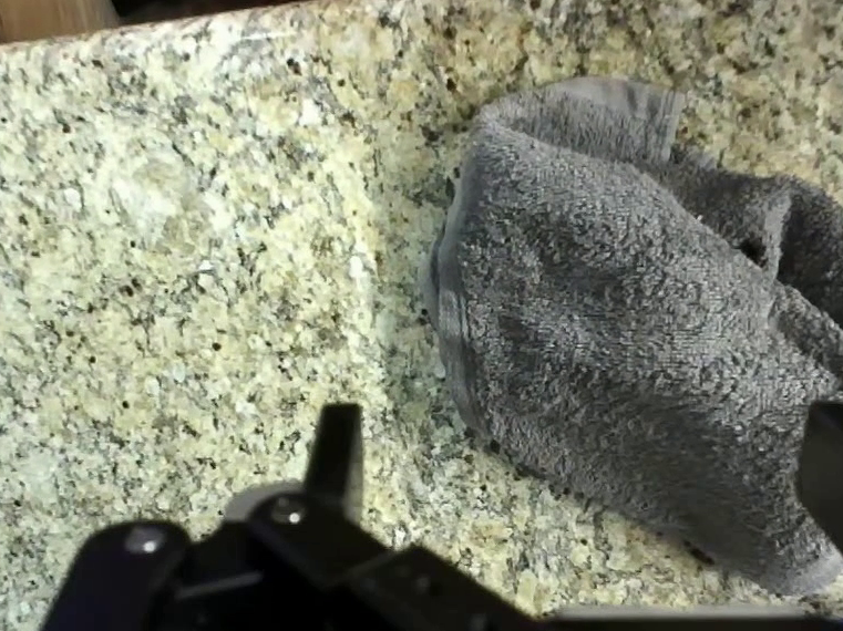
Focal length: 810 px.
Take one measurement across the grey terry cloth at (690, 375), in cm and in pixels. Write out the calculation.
Physical size ≈ 18.8 cm
Endpoints: (630, 516), (775, 177)
Size in pixels = sqrt((775 - 630)^2 + (516 - 177)^2) = 369 px
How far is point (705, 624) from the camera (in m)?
0.094
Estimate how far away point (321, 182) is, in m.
0.438
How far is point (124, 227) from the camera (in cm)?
46.6
